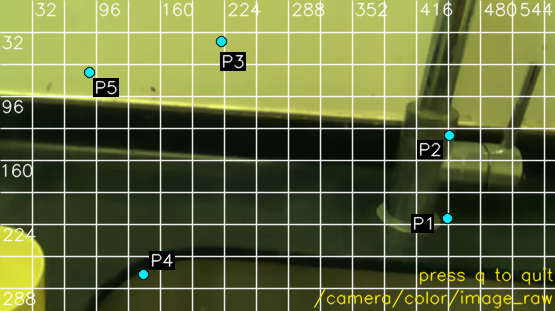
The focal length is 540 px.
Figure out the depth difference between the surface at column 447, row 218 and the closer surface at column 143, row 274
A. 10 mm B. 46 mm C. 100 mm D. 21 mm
C
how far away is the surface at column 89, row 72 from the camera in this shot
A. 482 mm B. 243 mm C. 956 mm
A
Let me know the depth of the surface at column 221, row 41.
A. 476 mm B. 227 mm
A
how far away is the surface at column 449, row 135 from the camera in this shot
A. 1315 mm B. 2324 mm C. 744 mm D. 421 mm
D
